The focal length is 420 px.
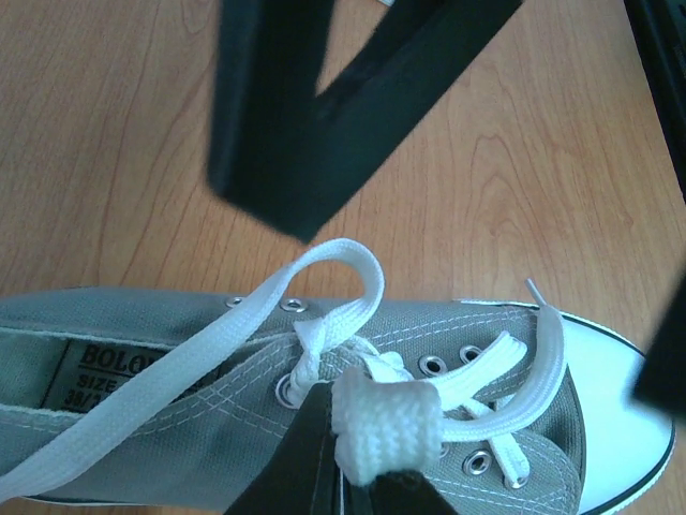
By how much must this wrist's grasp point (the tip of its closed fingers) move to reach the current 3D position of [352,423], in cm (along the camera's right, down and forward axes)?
(0.1, -0.8, -2.8)

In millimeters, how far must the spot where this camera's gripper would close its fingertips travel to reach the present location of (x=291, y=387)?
17

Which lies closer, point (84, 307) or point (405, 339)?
point (84, 307)

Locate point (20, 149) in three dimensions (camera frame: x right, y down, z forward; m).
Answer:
(-0.139, -0.048, 0.181)

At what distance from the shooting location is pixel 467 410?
0.407 ft

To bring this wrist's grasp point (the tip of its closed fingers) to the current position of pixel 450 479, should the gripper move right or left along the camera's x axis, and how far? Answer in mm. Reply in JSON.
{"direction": "right", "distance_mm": 33}

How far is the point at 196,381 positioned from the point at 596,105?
0.309m

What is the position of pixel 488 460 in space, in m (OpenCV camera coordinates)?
(0.044, 0.060, 0.124)

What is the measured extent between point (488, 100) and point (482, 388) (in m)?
0.199

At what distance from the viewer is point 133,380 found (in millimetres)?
98

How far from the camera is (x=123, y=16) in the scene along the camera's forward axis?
0.223 metres

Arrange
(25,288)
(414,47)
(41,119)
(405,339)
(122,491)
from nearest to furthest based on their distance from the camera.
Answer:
(414,47) → (122,491) → (405,339) → (25,288) → (41,119)

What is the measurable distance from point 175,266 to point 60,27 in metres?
0.145

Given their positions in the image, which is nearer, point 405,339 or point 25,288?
point 405,339

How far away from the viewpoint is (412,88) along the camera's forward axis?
6.1 cm

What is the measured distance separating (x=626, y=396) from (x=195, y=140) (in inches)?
8.29

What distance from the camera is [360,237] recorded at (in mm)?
202

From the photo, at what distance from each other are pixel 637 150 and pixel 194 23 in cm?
28.8

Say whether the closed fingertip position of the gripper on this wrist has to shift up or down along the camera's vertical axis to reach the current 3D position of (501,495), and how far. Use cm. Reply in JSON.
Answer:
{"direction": "down", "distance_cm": 3.8}

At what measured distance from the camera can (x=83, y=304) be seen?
0.369 feet

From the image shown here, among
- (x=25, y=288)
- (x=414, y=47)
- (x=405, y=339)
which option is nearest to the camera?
(x=414, y=47)

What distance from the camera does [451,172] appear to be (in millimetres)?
232

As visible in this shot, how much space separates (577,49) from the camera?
305 millimetres

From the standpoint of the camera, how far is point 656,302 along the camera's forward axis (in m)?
0.228

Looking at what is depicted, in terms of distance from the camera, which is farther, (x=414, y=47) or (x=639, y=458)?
(x=639, y=458)

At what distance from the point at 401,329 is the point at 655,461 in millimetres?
105

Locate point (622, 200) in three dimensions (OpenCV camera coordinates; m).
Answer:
(0.173, -0.036, 0.253)
